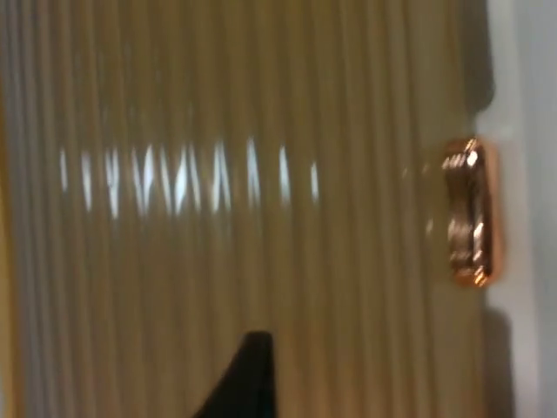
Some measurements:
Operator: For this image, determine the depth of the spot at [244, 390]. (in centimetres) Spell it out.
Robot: twelve centimetres
